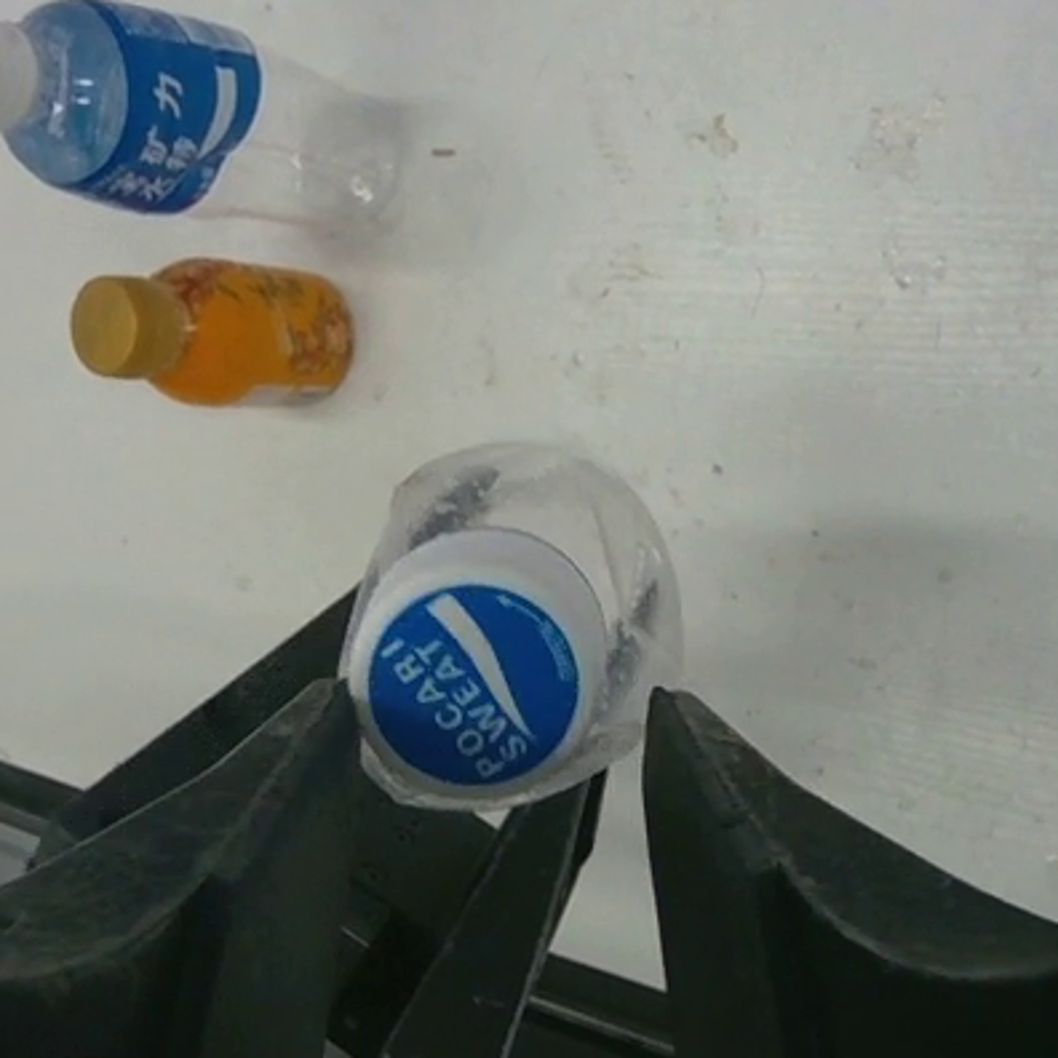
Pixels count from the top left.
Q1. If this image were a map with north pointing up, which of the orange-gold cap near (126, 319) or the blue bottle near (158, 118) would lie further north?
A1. the blue bottle

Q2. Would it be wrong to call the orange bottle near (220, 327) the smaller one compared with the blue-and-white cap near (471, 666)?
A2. yes

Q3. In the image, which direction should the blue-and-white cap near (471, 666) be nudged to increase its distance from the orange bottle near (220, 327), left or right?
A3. right

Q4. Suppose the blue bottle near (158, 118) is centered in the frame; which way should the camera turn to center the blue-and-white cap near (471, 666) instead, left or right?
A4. right

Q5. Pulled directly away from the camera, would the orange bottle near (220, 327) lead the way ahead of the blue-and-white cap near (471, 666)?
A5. yes

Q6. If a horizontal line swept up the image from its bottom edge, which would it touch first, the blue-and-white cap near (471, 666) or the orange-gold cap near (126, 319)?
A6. the blue-and-white cap

